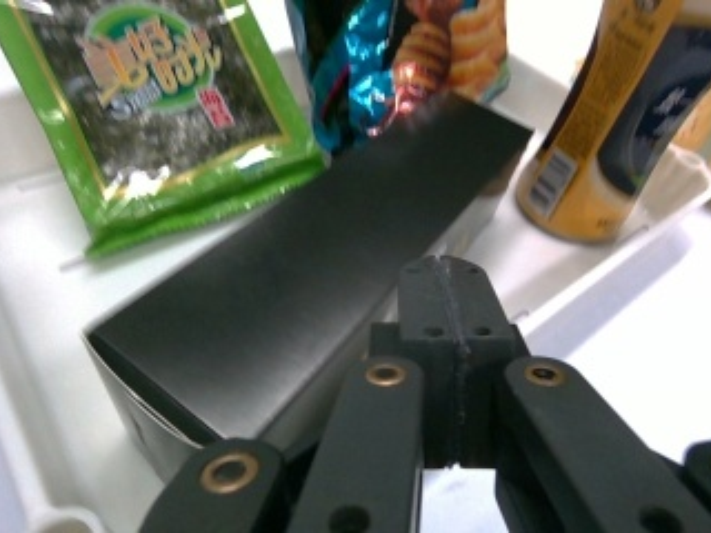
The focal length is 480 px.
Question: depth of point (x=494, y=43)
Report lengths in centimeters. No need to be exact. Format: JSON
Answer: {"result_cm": 25}

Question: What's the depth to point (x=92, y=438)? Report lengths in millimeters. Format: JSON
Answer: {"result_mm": 158}

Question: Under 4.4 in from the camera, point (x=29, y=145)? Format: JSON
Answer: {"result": false}

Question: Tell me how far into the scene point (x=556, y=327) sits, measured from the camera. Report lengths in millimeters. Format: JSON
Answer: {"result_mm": 211}

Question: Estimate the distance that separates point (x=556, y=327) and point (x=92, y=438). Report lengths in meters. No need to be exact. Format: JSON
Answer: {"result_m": 0.18}

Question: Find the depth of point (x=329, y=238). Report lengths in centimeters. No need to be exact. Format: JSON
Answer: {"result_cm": 15}

